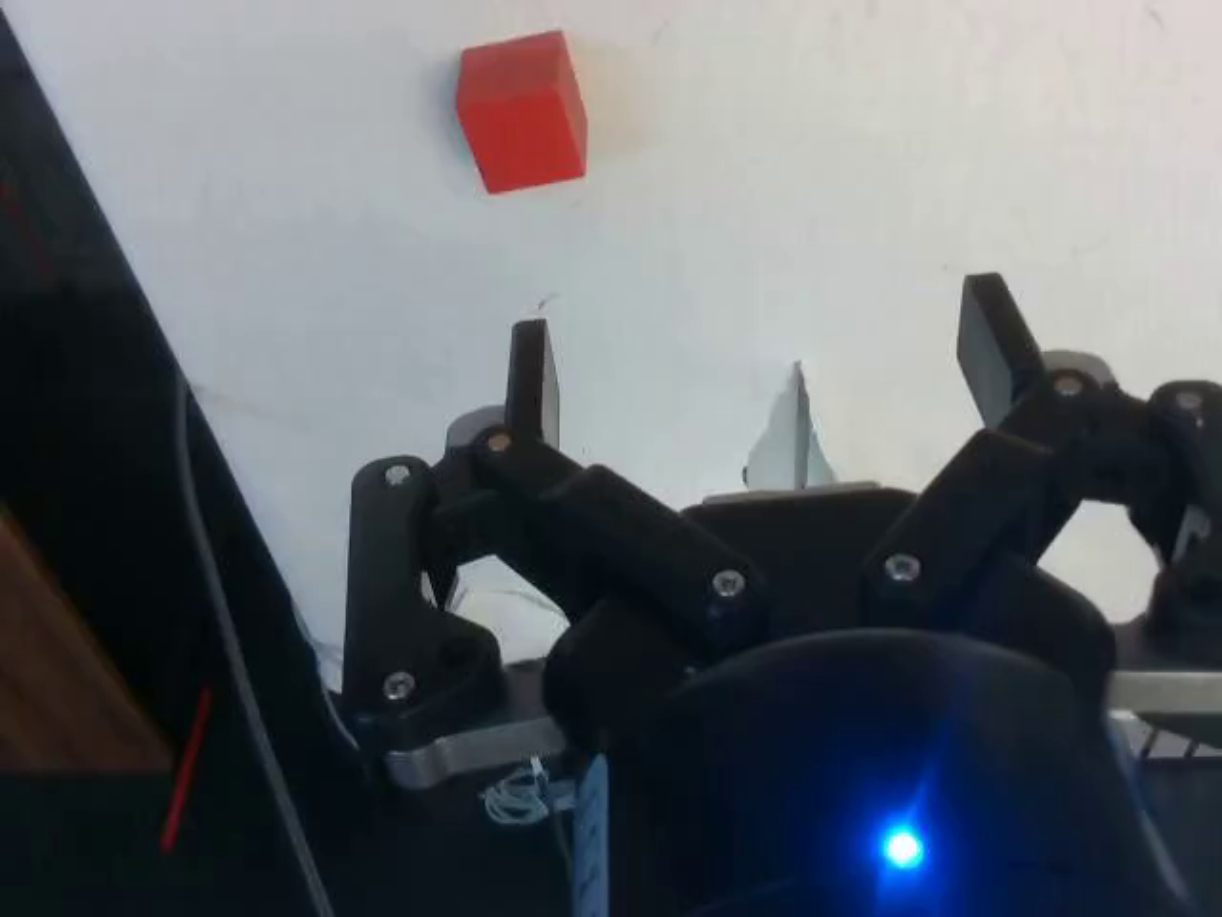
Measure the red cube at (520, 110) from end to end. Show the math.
True size ≈ 6.6 cm
Edges: (507, 42), (536, 184)
Size in pixels = √((536 - 507)² + (184 - 42)²) = 145 px
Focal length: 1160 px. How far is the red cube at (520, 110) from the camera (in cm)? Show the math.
Distance = focal length × true size / size in pixels = 1160 × 6.6 / 145 = 52.8 cm
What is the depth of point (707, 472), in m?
0.775
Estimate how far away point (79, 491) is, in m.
1.254
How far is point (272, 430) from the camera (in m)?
0.754
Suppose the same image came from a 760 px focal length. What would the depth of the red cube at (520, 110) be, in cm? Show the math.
Distance = focal length × true size / size in pixels = 760 × 6.6 / 145 = 34.6 cm
